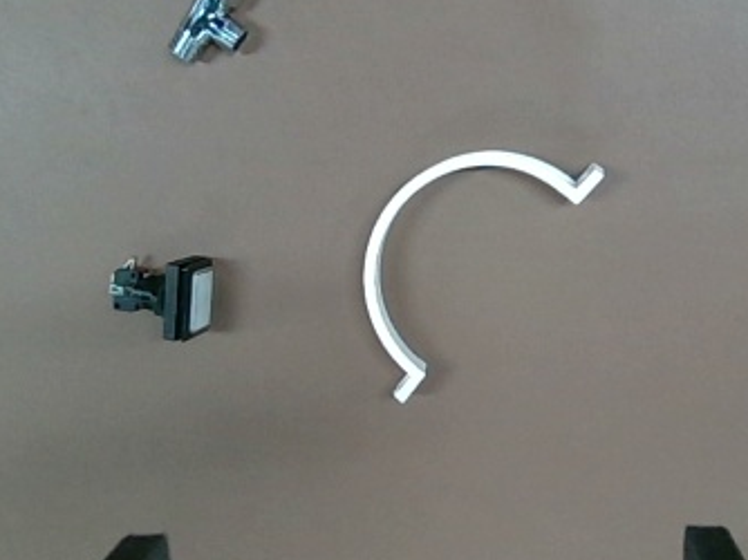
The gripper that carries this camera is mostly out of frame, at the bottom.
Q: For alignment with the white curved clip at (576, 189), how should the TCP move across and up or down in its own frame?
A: 6.6 centimeters to the right; 4.8 centimeters up
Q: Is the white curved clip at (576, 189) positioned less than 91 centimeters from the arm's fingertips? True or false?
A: True
